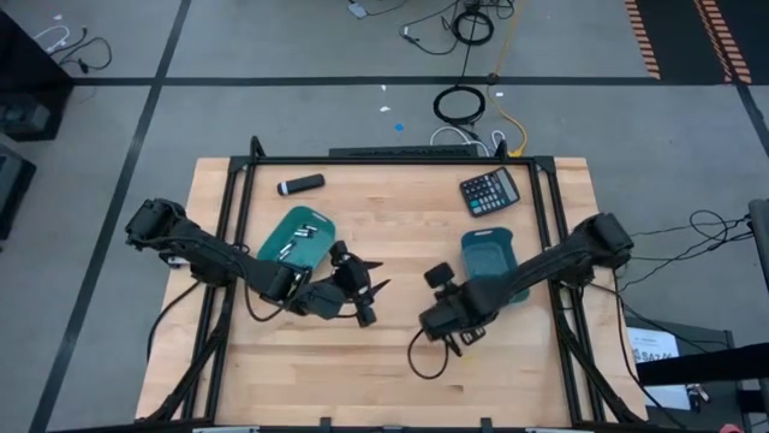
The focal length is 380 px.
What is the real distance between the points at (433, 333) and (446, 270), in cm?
17.4
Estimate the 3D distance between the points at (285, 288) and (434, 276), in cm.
31.9
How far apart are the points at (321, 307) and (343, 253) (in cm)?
15.5
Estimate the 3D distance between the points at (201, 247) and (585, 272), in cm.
80.6
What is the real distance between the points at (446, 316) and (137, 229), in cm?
56.7
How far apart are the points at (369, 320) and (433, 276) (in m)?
0.18
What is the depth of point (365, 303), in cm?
76.4
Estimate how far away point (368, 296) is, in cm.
77.6
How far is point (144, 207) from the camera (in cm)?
67.7
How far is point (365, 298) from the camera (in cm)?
77.2
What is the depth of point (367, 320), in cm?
75.0
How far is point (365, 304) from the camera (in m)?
0.76
